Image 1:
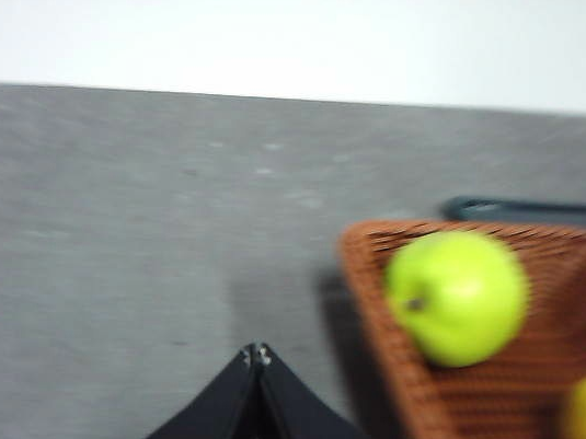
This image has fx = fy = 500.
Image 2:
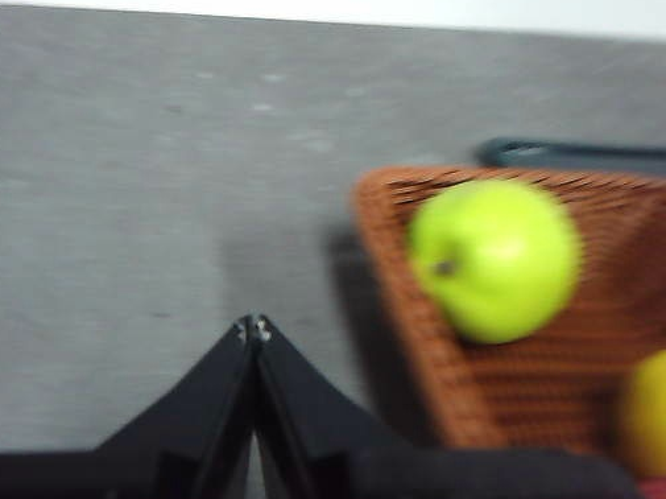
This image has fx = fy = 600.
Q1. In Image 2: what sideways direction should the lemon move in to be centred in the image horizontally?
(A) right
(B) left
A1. (B)

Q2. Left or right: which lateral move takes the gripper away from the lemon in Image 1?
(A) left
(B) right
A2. (A)

